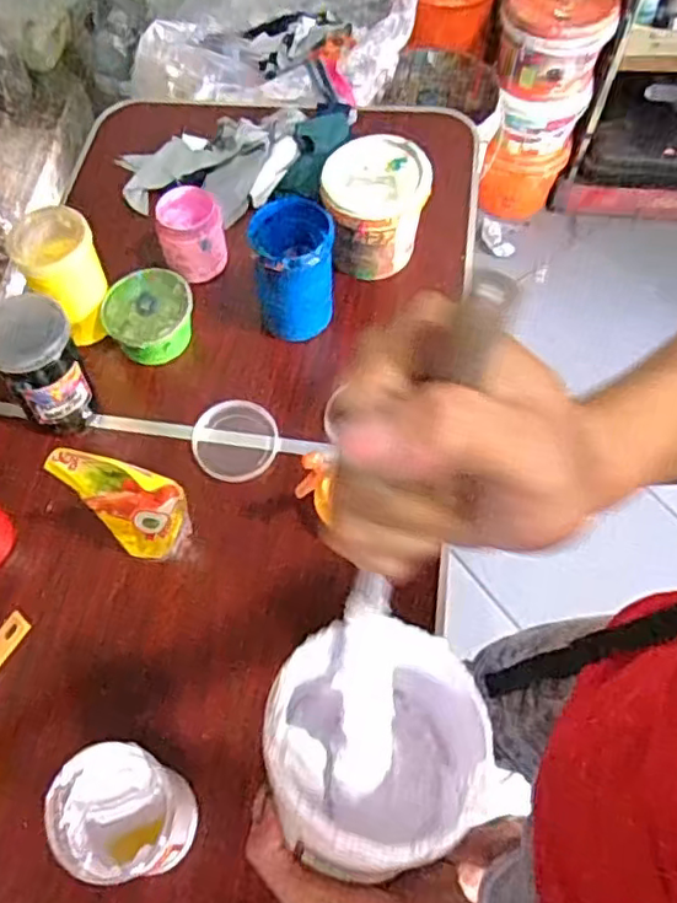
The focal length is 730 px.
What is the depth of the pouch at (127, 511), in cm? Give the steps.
Opposite edges: (65, 447), (174, 558)
Actual size ≈ 15.7 cm
Size in pixels = √((174 − 65)² + (558 − 447)²) = 156 px
Distance = focal length × actual size / size in pixels = 730 × 15.7 / 156 = 73.5 cm
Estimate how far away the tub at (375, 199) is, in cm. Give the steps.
Opposite edges: (375, 134), (375, 281)
Actual size ≈ 18.6 cm
Size in pixels = 281 − 134 = 147 px
Distance = focal length × actual size / size in pixels = 730 × 18.6 / 147 = 92.4 cm
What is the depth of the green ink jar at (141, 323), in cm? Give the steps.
Opposite edges: (148, 268), (148, 367)
Actual size ≈ 12.5 cm
Size in pixels = 367 − 268 = 99 px
Distance = focal length × actual size / size in pixels = 730 × 12.5 / 99 = 92.2 cm
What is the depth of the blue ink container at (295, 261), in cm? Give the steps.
Opposite edges: (286, 197), (303, 343)
Actual size ≈ 17.8 cm
Size in pixels = √((303 − 286)² + (343 − 197)²) = 147 px
Distance = focal length × actual size / size in pixels = 730 × 17.8 / 147 = 88.4 cm
